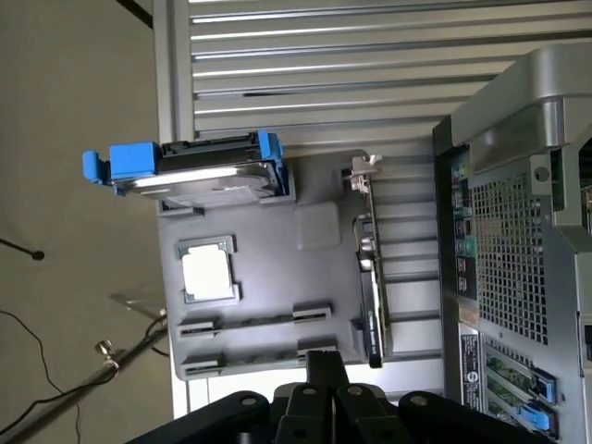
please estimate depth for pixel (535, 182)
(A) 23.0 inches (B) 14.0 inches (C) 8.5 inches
C
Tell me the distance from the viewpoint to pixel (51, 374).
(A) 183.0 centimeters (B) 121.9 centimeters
B
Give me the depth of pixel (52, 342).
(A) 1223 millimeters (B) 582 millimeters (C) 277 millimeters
A
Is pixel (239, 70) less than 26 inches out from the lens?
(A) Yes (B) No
A
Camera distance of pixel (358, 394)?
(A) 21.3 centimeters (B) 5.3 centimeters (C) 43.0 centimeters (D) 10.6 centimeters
D
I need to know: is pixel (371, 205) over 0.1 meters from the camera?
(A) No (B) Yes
B
